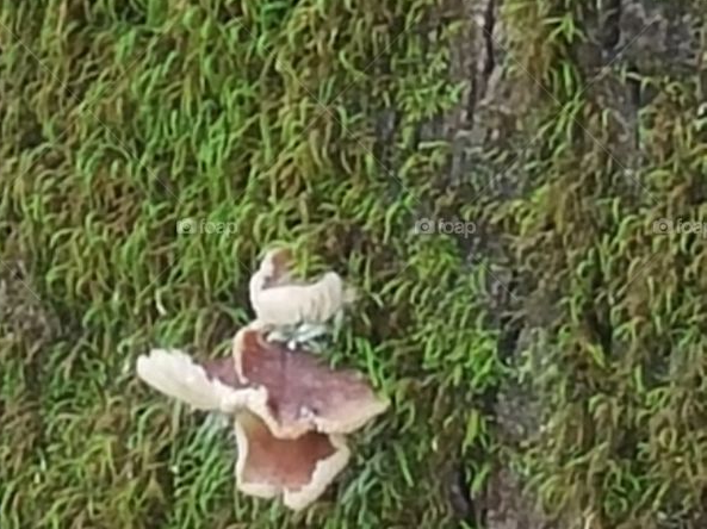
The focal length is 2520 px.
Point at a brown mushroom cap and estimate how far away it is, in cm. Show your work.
Position in the image: (303, 389)
Endpoints: (235, 355), (370, 419)
Apparent size = sqrt((370 - 235)^2 + (419 - 355)^2) = 149 px
Actual size: about 2.5 cm
Depth = focal length * actual size / apparent size = 2520 * 2.5 / 149 = 42.3 cm
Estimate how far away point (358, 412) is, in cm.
41.9
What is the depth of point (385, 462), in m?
0.429
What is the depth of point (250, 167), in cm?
43.7
